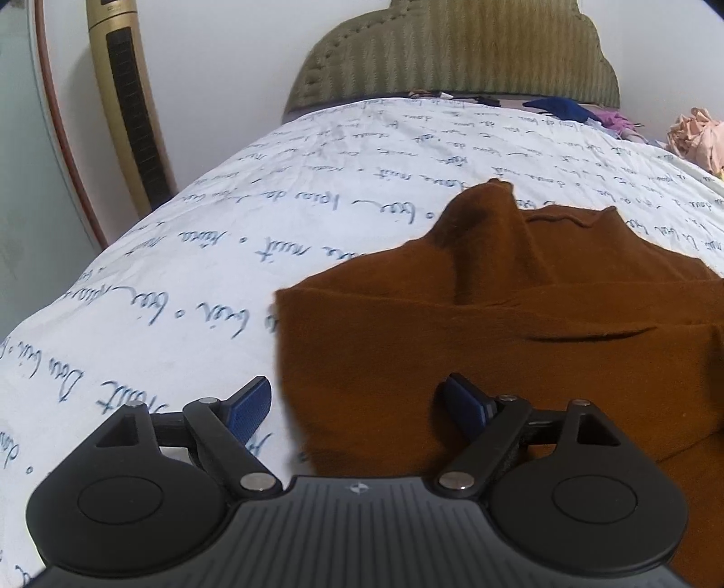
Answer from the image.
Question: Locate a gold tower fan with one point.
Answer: (127, 91)

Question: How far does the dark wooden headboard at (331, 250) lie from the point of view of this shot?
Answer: Not in this picture

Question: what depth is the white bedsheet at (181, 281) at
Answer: 21 centimeters

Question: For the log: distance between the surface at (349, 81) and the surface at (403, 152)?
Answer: 79 centimeters

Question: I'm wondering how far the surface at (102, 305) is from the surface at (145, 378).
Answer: 8 centimeters

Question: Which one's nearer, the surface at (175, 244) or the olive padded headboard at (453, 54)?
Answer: The surface at (175, 244)

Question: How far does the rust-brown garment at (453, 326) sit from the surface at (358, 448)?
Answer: 8 centimeters

